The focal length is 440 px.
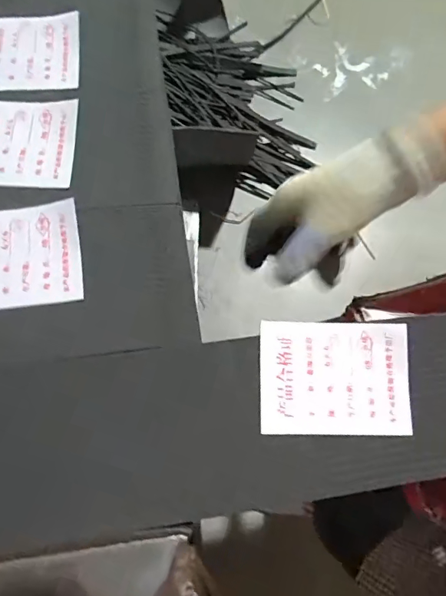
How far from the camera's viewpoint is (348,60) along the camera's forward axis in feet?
4.916

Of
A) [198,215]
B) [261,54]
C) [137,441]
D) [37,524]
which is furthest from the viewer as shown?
[261,54]

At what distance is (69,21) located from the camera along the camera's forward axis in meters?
0.368

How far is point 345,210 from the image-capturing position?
0.296 meters

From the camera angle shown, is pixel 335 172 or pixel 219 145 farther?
pixel 219 145

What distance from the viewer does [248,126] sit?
1.348 metres

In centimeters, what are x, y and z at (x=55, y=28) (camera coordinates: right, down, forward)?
(-14.6, -23.6, 36.6)

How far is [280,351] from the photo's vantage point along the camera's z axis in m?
0.318

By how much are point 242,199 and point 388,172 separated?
1088mm

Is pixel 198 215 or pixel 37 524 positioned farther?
pixel 198 215

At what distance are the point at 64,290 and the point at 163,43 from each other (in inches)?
49.84

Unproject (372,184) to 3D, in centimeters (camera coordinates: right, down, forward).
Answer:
(10.0, -7.6, 29.0)

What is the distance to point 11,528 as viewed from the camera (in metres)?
0.336

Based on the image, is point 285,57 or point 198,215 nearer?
point 198,215

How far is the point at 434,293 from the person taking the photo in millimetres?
409

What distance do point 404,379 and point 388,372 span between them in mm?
13

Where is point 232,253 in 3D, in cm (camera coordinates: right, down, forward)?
(3.1, -13.6, 133.0)

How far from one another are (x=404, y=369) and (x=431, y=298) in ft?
0.395

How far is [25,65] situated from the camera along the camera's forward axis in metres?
0.358

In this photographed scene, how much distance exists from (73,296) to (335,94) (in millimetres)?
1477

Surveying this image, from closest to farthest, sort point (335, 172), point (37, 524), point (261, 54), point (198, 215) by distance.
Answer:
point (335, 172), point (37, 524), point (198, 215), point (261, 54)

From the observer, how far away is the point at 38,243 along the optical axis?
0.324m

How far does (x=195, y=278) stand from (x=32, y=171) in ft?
2.931
